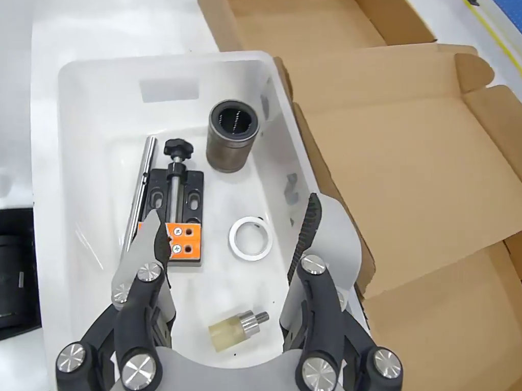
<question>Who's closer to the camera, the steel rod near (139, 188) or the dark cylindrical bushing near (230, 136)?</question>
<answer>dark cylindrical bushing</answer>
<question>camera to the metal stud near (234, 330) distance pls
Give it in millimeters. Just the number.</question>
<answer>236</answer>
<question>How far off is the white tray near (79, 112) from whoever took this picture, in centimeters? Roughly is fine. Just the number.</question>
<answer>23</answer>
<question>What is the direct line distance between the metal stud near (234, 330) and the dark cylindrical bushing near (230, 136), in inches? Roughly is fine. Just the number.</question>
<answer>7</answer>
